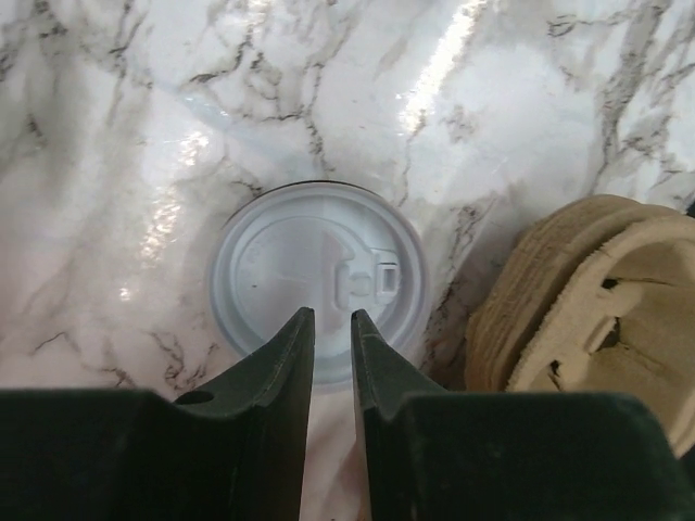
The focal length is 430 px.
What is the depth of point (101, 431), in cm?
3.2
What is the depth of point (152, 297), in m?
0.183
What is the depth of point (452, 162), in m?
0.193
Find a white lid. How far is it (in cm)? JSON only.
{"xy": [324, 246], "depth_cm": 18.3}
